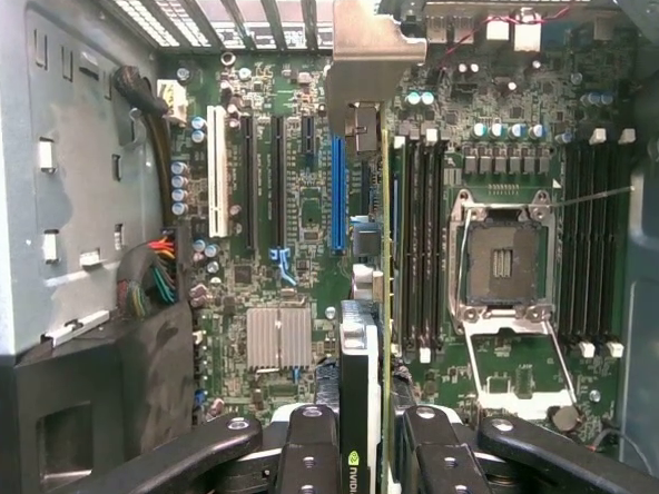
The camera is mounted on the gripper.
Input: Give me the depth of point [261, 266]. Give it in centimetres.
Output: Point [261, 266] has a depth from the camera of 30.9 cm.
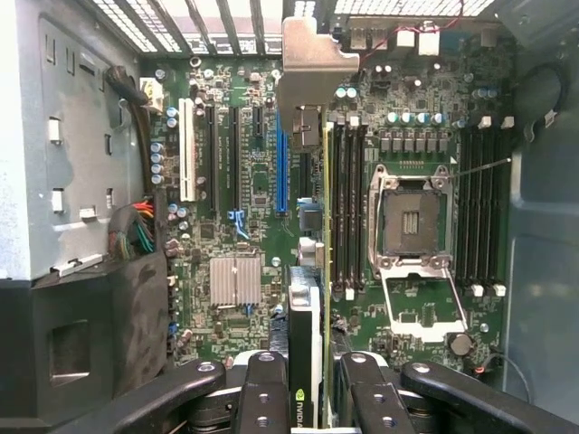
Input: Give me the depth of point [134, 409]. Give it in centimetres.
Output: Point [134, 409] has a depth from the camera of 7.8 cm.
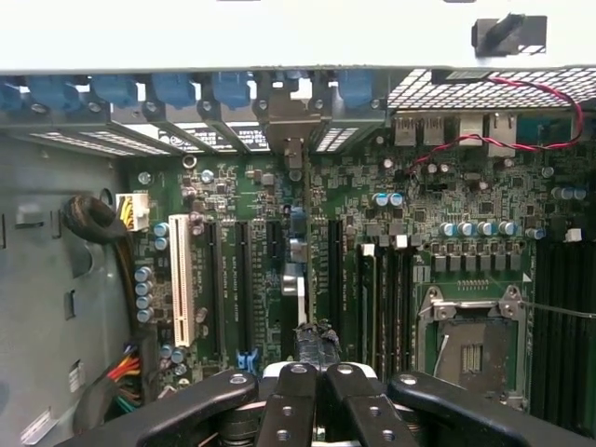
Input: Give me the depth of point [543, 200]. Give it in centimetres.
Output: Point [543, 200] has a depth from the camera of 24.8 cm.
